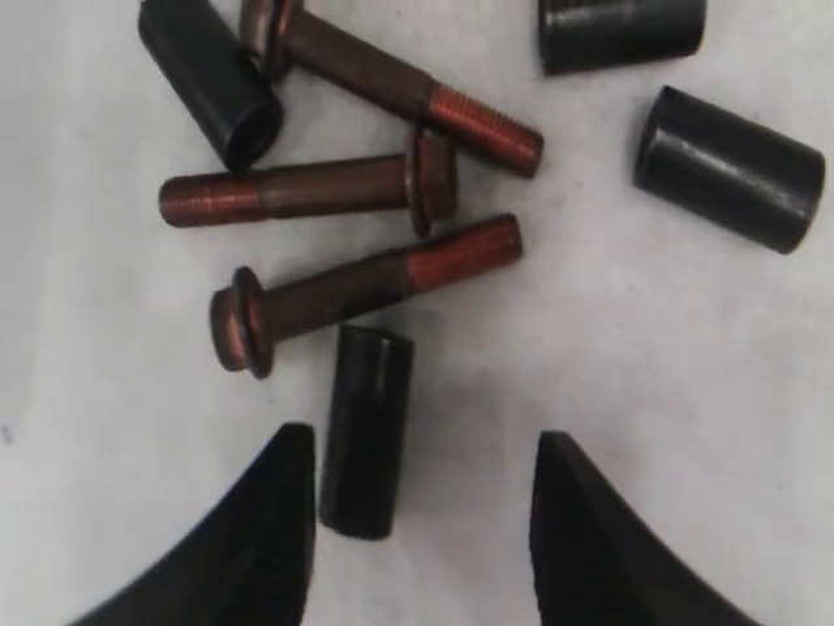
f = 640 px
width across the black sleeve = 0.017 m
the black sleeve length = 0.045 m
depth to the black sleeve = 0.139 m
